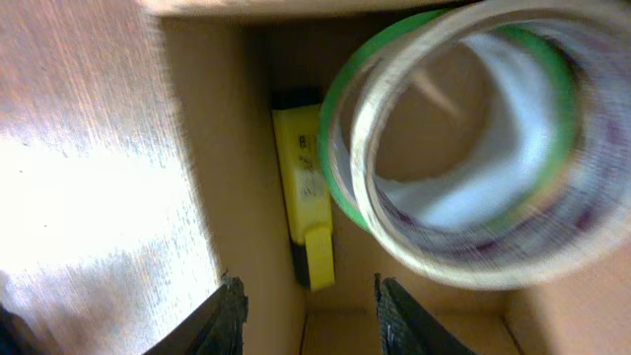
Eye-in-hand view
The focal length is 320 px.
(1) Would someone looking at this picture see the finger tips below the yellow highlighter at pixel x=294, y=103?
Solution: yes
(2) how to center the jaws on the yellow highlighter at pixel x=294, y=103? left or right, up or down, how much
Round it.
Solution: 1 cm left; 4 cm up
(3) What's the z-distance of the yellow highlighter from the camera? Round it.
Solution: 15 cm
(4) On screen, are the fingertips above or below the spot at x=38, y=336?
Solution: above
